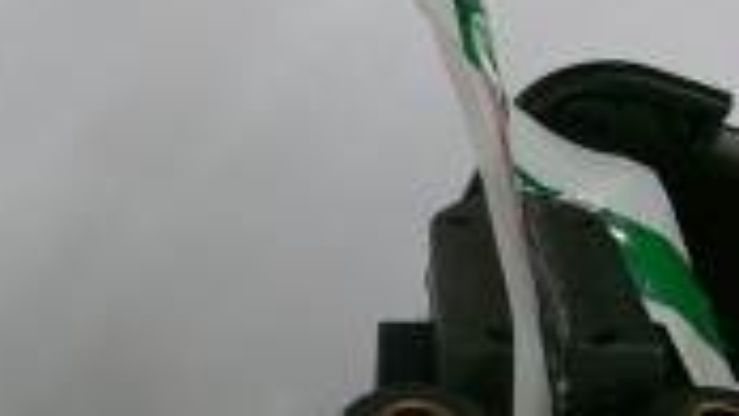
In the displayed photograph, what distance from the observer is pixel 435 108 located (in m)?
0.320

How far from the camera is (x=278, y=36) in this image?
12.58 inches

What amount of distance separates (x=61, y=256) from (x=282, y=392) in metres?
0.076

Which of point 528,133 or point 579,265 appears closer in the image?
point 579,265

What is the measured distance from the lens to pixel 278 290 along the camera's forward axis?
0.282 meters

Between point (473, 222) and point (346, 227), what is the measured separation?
0.611 feet

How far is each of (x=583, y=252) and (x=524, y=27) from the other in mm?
257

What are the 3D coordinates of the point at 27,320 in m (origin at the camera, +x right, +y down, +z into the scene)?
(-0.095, 0.032, 0.265)

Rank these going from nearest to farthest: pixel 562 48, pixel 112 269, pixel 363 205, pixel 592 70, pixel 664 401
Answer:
pixel 664 401
pixel 592 70
pixel 112 269
pixel 363 205
pixel 562 48

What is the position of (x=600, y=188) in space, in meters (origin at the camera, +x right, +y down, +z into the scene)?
(0.033, -0.003, 0.128)

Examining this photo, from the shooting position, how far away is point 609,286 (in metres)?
0.091

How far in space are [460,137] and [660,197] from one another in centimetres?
18.2

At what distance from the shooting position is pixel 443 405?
0.074m

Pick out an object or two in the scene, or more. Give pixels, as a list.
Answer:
- bag (477, 65)

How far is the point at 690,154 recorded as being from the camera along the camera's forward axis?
5.27 inches

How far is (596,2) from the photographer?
35.3cm

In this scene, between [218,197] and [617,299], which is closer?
[617,299]

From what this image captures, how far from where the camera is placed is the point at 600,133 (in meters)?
0.130
